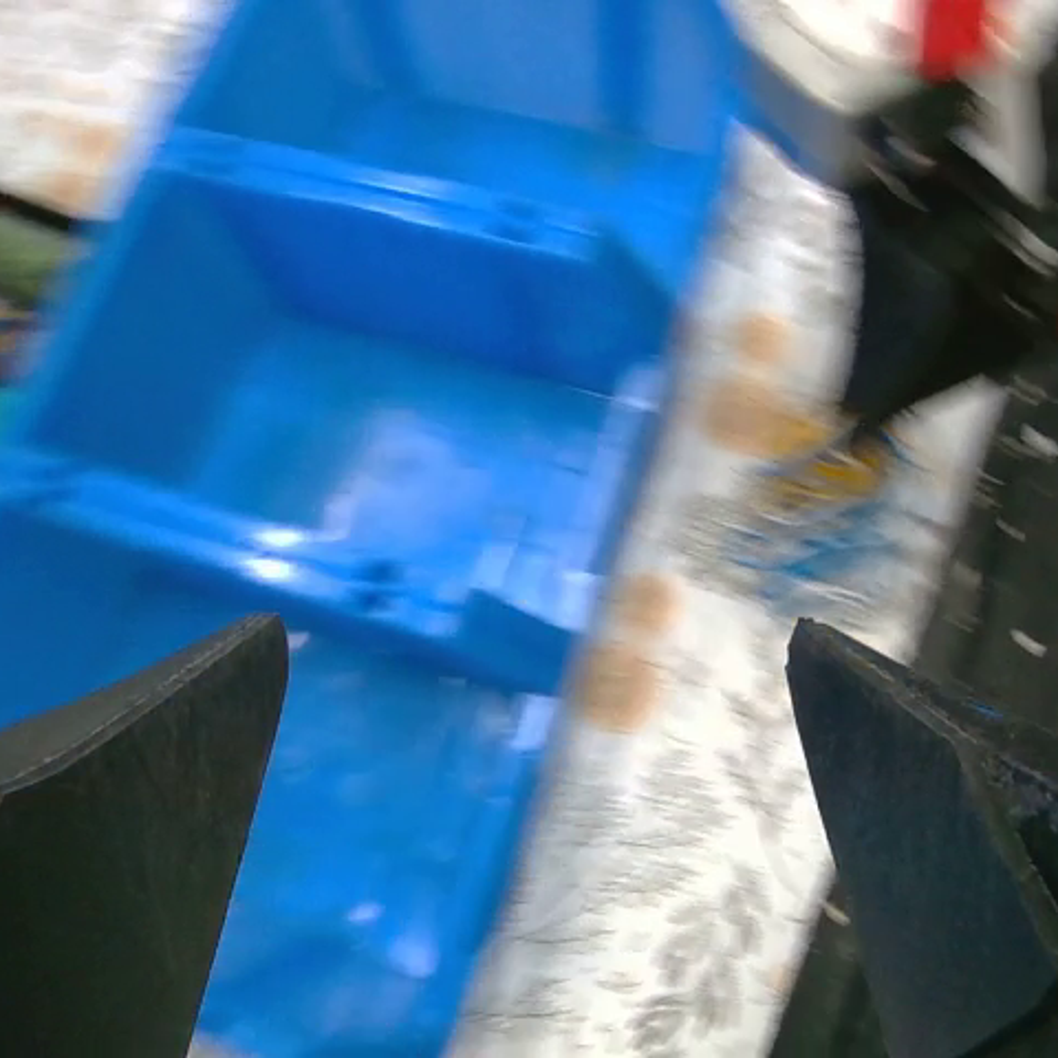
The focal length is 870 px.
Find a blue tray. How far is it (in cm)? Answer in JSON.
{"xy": [349, 386], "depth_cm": 44.1}
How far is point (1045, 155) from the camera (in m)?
0.240
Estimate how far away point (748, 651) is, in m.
0.389
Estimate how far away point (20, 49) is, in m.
0.530
